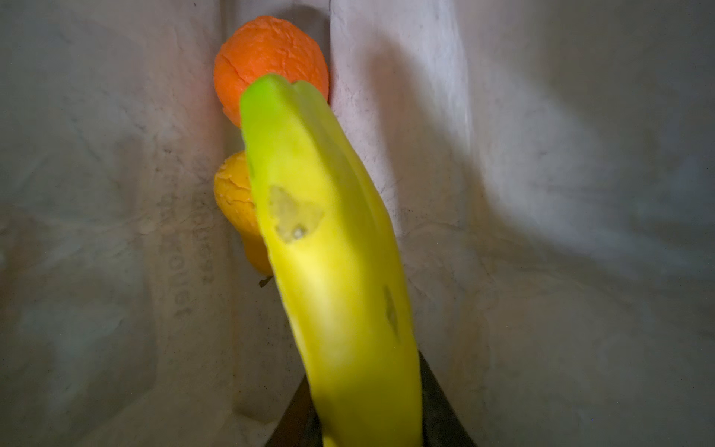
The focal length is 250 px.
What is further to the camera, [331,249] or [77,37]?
[77,37]

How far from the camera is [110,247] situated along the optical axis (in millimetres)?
110

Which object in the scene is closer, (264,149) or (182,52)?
(264,149)

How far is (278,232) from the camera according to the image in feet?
0.20

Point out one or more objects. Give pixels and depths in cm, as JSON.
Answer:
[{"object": "yellow-orange fruit", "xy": [234, 197], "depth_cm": 14.3}]

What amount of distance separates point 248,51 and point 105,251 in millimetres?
109

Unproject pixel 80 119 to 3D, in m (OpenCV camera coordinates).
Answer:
(-0.112, -0.037, 0.098)

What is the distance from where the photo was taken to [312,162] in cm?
6.4

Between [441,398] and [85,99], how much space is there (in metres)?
0.16

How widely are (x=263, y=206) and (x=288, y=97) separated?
2.8cm

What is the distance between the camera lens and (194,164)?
0.14 meters

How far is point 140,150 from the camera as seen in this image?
118 mm

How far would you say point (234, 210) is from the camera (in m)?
0.14

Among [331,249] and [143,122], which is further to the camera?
[143,122]

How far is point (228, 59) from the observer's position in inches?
5.19

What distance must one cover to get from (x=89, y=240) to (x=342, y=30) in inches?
5.76

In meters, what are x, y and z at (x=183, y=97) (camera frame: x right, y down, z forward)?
(-0.098, -0.061, 0.134)

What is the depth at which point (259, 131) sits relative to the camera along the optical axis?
6.4 cm
